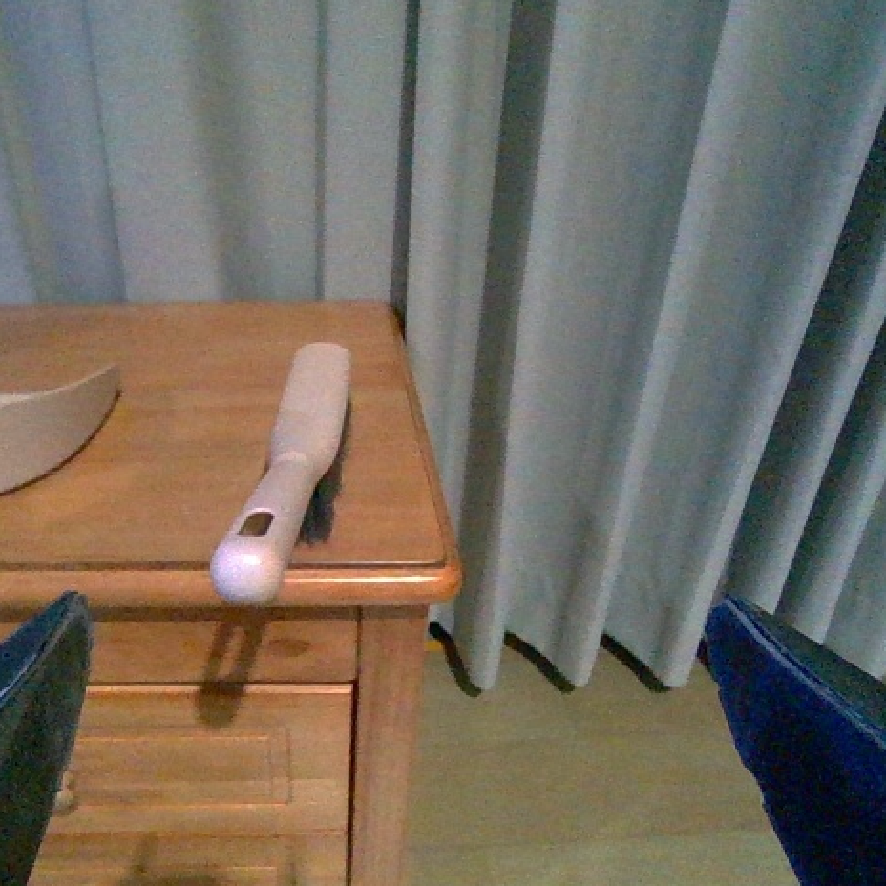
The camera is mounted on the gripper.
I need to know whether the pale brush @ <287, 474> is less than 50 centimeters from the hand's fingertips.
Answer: Yes
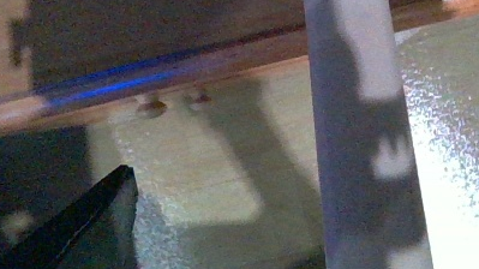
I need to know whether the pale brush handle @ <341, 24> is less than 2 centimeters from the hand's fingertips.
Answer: No
